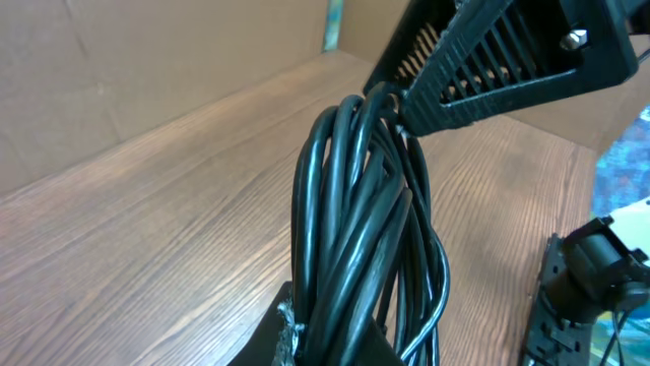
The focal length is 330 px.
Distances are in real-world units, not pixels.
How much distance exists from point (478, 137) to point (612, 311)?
20.46 inches

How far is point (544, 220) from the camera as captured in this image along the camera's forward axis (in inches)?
24.40

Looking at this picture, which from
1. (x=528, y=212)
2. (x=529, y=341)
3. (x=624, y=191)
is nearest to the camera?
(x=529, y=341)

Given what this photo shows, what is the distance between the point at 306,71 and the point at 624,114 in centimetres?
79.5

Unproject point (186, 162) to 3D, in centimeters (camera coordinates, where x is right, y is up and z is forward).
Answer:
(-26.5, 4.1, 62.5)

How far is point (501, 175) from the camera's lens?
0.70m

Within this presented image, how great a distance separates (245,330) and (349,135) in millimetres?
384

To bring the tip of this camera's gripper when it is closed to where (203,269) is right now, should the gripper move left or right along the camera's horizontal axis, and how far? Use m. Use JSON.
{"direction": "left", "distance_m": 0.172}

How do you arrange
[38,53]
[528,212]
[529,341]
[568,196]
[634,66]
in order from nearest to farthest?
[634,66] < [529,341] < [38,53] < [528,212] < [568,196]

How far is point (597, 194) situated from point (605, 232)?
0.67m

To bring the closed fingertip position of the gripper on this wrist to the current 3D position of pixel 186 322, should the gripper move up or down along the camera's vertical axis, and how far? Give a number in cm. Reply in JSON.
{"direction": "down", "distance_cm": 14.1}

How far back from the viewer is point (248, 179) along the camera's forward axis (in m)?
0.61

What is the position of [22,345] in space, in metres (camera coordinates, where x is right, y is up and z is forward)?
(-0.345, -0.184, 0.373)

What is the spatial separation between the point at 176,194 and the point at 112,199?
0.10 m

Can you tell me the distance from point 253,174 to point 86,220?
27.0 centimetres

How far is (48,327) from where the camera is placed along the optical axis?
388 millimetres

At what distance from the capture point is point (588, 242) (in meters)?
0.37

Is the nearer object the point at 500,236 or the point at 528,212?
the point at 500,236

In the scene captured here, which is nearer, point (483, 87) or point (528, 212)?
point (483, 87)

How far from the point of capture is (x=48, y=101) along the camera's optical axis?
515 mm

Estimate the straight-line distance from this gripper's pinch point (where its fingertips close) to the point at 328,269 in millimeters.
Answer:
19

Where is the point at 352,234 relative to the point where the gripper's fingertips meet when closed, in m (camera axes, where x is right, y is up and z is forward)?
(0.008, 0.021, -0.010)

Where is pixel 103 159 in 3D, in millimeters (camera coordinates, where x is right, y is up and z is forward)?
(-411, 45, 604)

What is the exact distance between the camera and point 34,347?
1.223ft

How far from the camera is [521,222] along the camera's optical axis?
2.002 ft

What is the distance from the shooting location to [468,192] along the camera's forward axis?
0.65m

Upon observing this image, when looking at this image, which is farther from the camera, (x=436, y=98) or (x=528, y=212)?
(x=528, y=212)
